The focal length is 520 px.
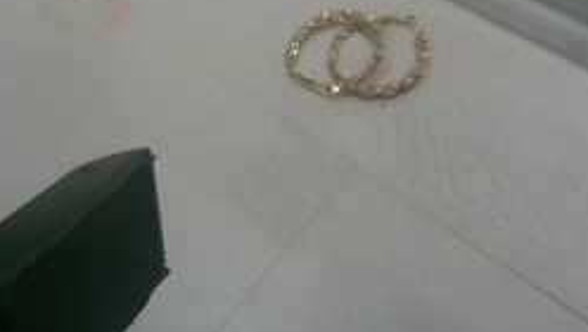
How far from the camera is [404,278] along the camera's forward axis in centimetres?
17.5

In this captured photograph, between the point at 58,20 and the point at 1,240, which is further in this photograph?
the point at 58,20

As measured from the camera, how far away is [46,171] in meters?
0.232

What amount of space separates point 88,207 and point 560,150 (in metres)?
0.166

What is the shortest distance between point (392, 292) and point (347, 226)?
1.14 inches

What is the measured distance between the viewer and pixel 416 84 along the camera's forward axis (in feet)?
0.683

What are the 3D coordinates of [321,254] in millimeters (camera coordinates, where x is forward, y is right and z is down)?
(186, 10, 31)

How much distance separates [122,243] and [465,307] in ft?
0.404

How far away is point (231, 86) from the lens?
0.230m

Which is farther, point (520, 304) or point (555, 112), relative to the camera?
point (555, 112)

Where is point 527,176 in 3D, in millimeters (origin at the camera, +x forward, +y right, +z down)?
(180, 86, 4)

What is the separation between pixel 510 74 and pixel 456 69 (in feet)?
0.073

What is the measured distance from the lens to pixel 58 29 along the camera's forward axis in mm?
271

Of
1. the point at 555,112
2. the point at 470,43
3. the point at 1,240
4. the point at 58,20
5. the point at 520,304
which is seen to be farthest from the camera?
the point at 58,20

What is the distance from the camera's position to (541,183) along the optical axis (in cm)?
17.7

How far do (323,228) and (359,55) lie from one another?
0.261ft

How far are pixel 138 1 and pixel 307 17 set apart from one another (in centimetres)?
9.0

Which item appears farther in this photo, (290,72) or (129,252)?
(290,72)

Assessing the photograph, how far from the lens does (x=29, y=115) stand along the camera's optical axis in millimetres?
249

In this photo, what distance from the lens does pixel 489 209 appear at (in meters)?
0.178

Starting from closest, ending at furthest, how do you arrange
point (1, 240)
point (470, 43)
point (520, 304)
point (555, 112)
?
point (1, 240), point (520, 304), point (555, 112), point (470, 43)

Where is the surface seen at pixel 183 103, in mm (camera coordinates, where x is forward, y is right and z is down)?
(232, -47, -28)

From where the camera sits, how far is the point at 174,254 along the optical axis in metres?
0.200
